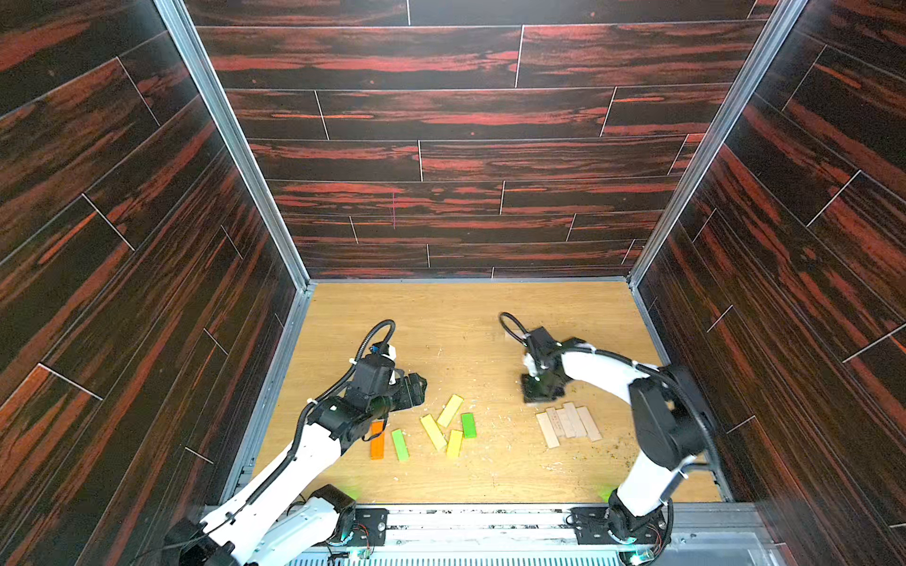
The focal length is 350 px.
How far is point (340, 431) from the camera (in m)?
0.53
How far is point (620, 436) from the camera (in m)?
0.87
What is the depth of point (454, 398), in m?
0.93
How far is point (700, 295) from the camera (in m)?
0.92
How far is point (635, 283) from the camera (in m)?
1.24
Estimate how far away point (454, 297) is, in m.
1.17
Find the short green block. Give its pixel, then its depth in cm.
(469, 429), 88.4 cm
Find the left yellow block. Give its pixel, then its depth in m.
(440, 443), 0.859 m
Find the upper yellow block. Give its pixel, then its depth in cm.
(448, 413), 90.8 cm
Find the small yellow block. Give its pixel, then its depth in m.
(456, 436), 0.865 m
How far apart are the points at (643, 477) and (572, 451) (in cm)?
28.7
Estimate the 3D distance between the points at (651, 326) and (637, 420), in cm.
75.7
